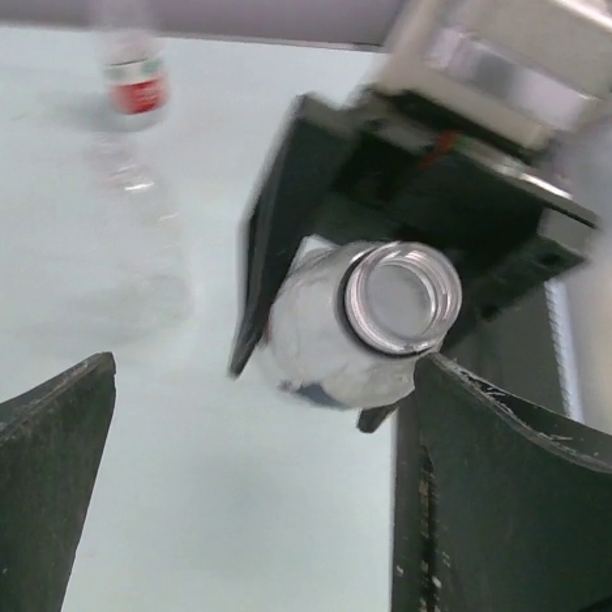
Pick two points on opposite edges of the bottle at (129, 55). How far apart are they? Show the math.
Physical size ≈ 6.7 cm
Edge pixels: (103, 61), (161, 48)
Size in the image = √((161 - 103)² + (61 - 48)²) = 59 px
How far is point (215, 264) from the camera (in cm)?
52.2
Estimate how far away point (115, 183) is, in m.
0.334
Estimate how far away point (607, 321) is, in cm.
48.7
